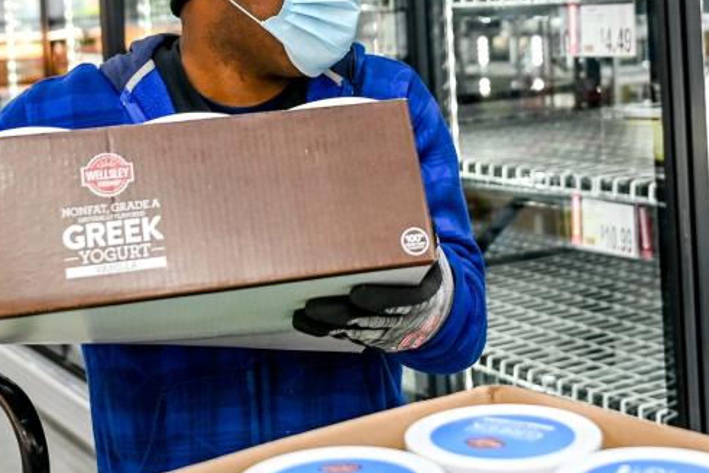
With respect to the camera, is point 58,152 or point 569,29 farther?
point 569,29

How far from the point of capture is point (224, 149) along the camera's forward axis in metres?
1.34

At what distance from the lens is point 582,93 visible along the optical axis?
4.41 m

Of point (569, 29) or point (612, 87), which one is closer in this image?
point (569, 29)

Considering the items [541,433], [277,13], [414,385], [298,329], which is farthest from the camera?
[414,385]

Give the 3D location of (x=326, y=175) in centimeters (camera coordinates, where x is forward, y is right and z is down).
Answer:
(136, -3, -6)

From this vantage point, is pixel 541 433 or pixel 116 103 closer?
pixel 541 433

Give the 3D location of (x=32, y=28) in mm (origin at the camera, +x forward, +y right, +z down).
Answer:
(6536, -1608, -1041)

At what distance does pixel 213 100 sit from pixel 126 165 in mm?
720

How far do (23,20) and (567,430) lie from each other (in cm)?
581

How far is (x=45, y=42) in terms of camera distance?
6.47 metres

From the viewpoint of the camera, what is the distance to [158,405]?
1975 mm

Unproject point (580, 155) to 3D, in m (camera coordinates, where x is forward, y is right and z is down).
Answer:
(3.89, 0.67, -0.24)

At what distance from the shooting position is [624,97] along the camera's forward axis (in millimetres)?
4833

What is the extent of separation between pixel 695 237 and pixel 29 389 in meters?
4.02

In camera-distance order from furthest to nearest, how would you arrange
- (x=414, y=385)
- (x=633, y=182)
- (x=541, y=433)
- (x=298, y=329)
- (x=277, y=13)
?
(x=414, y=385) → (x=633, y=182) → (x=277, y=13) → (x=298, y=329) → (x=541, y=433)

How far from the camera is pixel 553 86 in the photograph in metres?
4.45

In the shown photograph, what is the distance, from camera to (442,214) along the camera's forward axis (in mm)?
1895

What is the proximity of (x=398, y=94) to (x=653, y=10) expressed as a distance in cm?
144

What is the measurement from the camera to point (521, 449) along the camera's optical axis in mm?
1178

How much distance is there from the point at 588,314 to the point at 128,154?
3.00m

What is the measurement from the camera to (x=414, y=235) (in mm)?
1384

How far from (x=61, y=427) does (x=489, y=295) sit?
95.5 inches
